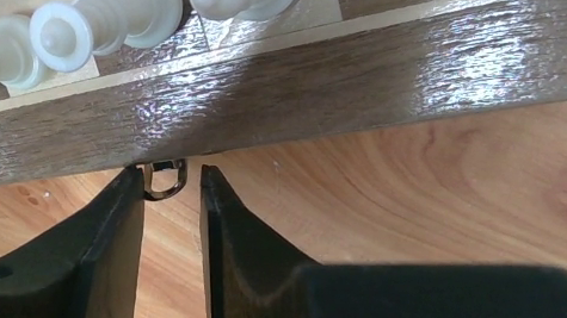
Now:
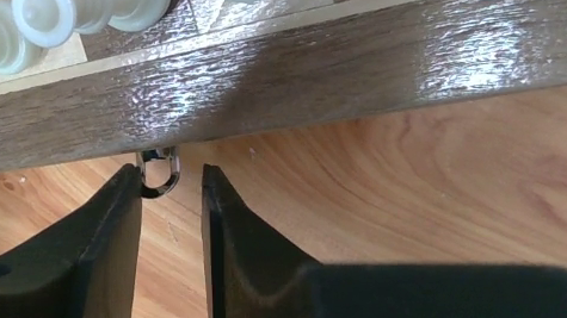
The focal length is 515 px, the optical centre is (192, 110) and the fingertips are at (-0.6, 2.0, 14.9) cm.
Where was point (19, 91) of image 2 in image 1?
[32, 104]
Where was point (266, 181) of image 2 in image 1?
[290, 193]
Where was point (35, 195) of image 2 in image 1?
[59, 210]
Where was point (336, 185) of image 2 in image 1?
[360, 196]
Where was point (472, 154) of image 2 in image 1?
[497, 164]
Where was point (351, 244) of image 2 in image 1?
[376, 253]
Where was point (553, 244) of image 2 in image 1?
out of view
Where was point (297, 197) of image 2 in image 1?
[321, 208]
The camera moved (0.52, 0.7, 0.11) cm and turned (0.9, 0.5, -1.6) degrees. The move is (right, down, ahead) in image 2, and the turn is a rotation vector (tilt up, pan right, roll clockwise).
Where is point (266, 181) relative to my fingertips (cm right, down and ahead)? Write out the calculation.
Same point in image 1: (290, 193)
Lens distortion: small
Corrected for the turn = (290, 193) rotated by (-0.9, -0.5, 1.6) degrees = (283, 204)
Parallax in y = 204 − 181 = 23 px
Pixels from centre = 204 − 110 = 94 px
Depth = (focal length × move down − pixels from centre × move ahead) ÷ parallax = (515 × 0.7 − 94 × 0.11) ÷ 23 = (360.5 − 10.34) ÷ 23 = 350.16 ÷ 23 = 15.2 cm
Right of the camera = (x − centre x) × depth ÷ focal length = (266 − 192) × 15.2 ÷ 515 = 2.2 cm
Down from the camera = (y − centre y) × depth ÷ focal length = (181 − 110) × 15.2 ÷ 515 = 2.1 cm
From the fingertips = (right, down, depth) − fingertips = (2.2, 2.1, 15.2) − (-0.6, 2.0, 14.9) = (2.8, 0.1, 0.3) cm
Between the fingers? maybe
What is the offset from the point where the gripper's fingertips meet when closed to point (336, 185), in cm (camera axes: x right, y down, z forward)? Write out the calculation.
Same point in image 1: (360, 196)
Lens distortion: small
Corrected for the turn = (360, 196) rotated by (-0.9, -0.5, 1.6) degrees = (353, 209)
Parallax in y = 209 − 185 = 24 px
Pixels from centre = 209 − 110 = 99 px
Depth = (focal length × move down − pixels from centre × move ahead) ÷ parallax = (515 × 0.7 − 99 × 0.11) ÷ 24 = (360.5 − 10.89) ÷ 24 = 349.61 ÷ 24 = 14.6 cm
Right of the camera = (x − centre x) × depth ÷ focal length = (336 − 192) × 14.6 ÷ 515 = 4.1 cm
Down from the camera = (y − centre y) × depth ÷ focal length = (185 − 110) × 14.6 ÷ 515 = 2.1 cm
From the fingertips = (right, down, depth) − fingertips = (4.1, 2.1, 14.6) − (-0.6, 2.0, 14.9) = (4.7, 0.1, -0.3) cm
Between the fingers? maybe
